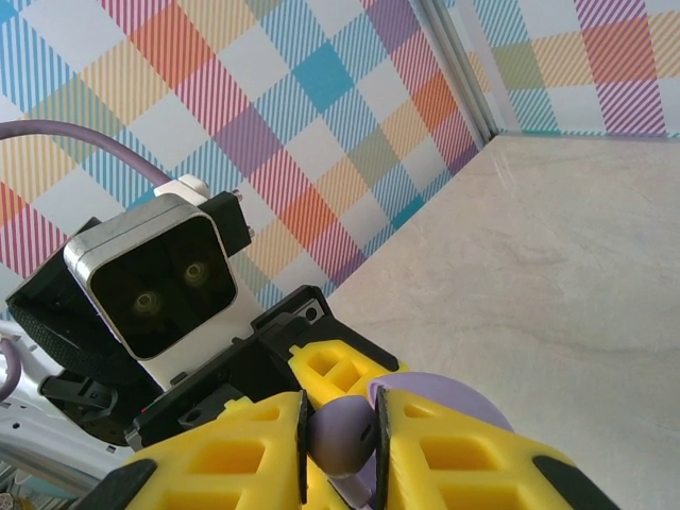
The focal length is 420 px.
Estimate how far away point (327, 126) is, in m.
0.751
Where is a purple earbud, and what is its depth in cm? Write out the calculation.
Location: (342, 441)
Edges: (339, 397), (345, 476)
Apparent size = sqrt((345 - 339)^2 + (476 - 397)^2) = 79 px
True size ≈ 1.5 cm
Distance = focal length * true size / apparent size = 420 * 1.5 / 79 = 8.0 cm
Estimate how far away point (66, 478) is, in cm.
65.9
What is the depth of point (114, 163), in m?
0.623
